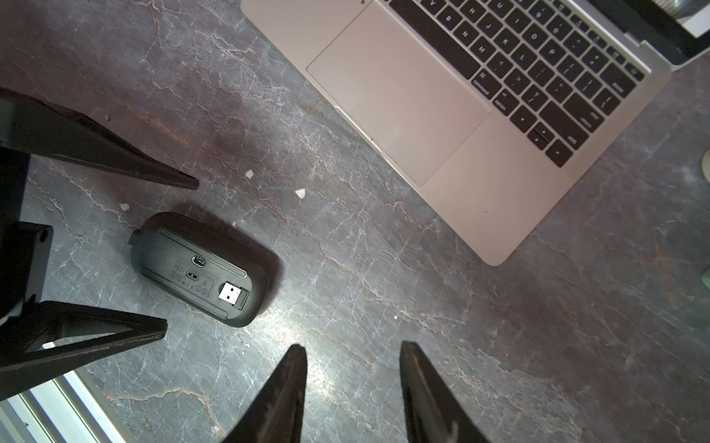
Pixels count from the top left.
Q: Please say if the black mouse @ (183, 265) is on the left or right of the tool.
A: Relative to the gripper, the black mouse @ (183, 265) is on the left.
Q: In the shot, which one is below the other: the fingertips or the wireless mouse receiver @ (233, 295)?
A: In the shot, the fingertips are below the wireless mouse receiver @ (233, 295).
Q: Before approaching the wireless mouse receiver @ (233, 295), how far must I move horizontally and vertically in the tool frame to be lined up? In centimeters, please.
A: To line the gripper up with the wireless mouse receiver @ (233, 295) in its own frame, it should move 9.0 centimetres left and 4.6 centimetres down.
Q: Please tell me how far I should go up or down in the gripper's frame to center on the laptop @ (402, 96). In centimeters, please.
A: The up/down move of the end effector in its own frame that lines it up with the laptop @ (402, 96) is 7.9 centimetres up.
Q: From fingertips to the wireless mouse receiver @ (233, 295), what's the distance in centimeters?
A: The wireless mouse receiver @ (233, 295) sits 12.9 centimetres from the gripper's fingertips.
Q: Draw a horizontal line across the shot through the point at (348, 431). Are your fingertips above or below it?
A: In the shot, the fingertips are above the point at (348, 431).
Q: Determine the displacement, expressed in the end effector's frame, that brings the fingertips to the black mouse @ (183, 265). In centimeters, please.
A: The TCP reaches the black mouse @ (183, 265) after a tool-frame translation of 12.9 centimetres left, 2.8 centimetres down and 9.1 centimetres forward.
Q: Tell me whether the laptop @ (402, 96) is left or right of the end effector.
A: The laptop @ (402, 96) is positioned to the gripper's right.
